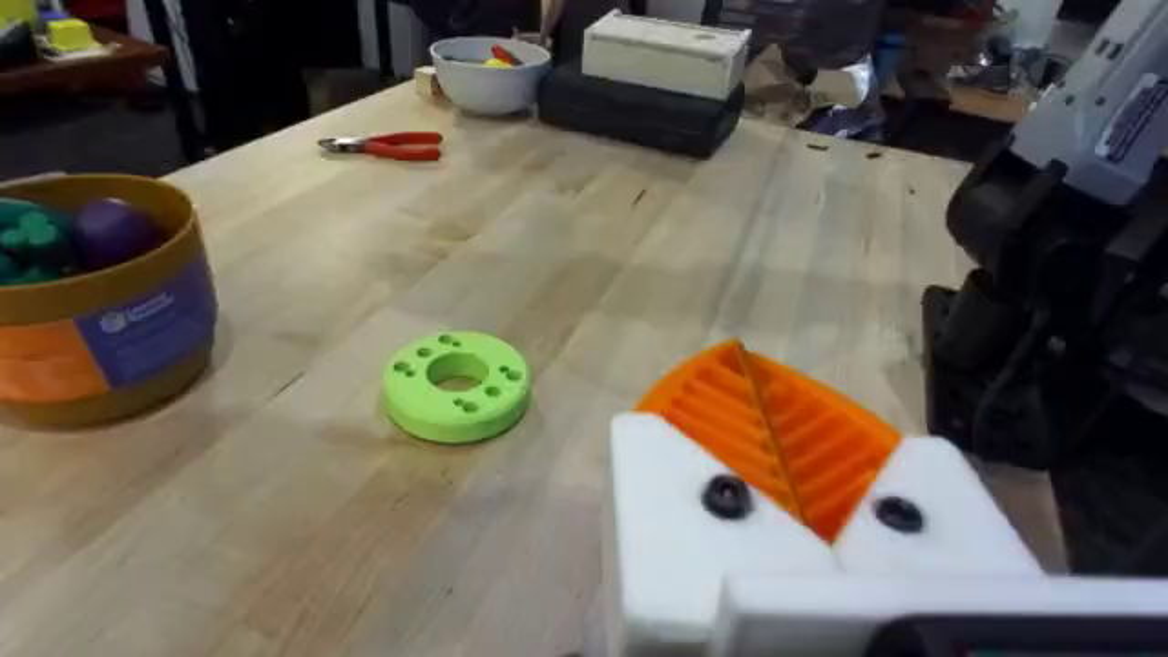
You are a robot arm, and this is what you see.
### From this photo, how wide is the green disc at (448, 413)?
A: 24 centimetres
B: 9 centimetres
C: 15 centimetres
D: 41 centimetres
B

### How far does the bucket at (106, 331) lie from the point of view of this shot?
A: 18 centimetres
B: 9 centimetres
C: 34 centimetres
C

